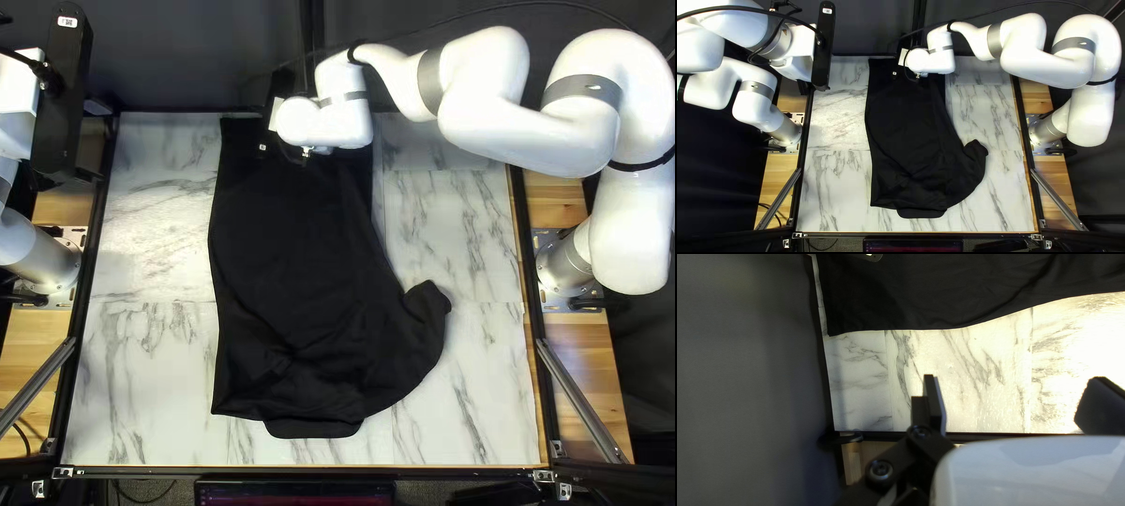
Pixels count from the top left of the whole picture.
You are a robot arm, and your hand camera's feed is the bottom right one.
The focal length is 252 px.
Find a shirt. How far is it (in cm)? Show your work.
Location: (938, 291)
Edge pixels: (823, 295), (1086, 295)
Size in the image = 1086 - 823 = 263 px
Physical size: about 53.7 cm
Distance = focal length * physical size / size in the image = 252 * 53.7 / 263 = 51.5 cm
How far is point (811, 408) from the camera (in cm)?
60.4
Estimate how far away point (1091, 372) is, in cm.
49.2
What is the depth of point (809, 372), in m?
0.600
